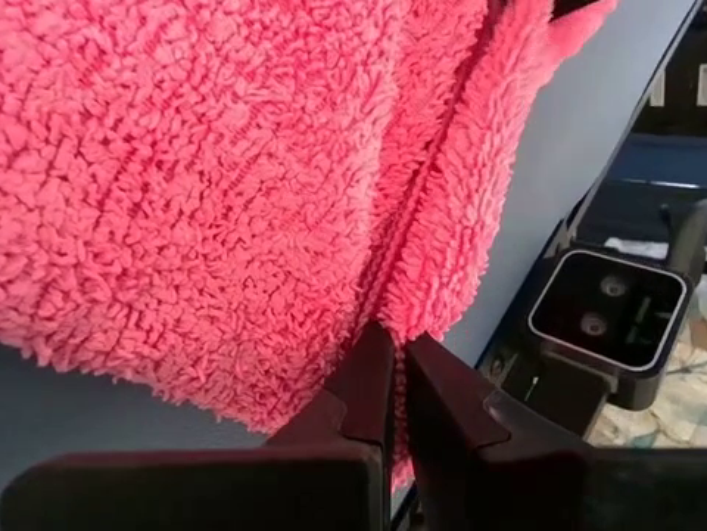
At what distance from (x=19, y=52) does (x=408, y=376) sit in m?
0.077

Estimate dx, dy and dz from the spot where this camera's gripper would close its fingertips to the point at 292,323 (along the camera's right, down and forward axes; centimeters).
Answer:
(-2.3, -0.8, -0.8)

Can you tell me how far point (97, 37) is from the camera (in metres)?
0.067

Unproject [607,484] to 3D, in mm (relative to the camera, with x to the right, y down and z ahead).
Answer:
(19, 16, 35)

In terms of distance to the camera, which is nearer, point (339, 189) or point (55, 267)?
point (55, 267)

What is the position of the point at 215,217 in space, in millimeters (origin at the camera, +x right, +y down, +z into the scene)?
(-25, -9, 86)

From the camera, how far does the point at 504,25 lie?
11.0 centimetres

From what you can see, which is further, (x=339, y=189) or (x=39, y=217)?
(x=339, y=189)

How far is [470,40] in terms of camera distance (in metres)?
0.110

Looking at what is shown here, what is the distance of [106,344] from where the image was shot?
80mm

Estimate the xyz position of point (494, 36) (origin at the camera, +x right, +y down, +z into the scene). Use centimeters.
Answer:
(3.3, -5.3, 11.0)

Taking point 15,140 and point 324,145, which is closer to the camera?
point 15,140

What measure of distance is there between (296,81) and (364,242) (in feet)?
0.119

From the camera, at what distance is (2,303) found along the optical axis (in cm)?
6.7

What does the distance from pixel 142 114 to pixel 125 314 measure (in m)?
0.033

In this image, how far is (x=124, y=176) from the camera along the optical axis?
74 millimetres

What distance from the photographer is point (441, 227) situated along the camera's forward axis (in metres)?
0.106

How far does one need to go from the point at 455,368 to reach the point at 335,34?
0.212 ft

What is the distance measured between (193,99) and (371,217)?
0.045 m

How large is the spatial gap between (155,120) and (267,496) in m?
0.061

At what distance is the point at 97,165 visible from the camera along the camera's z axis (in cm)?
7.2

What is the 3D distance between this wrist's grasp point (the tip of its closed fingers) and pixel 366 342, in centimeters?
1.7

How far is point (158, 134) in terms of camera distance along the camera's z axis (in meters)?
0.076
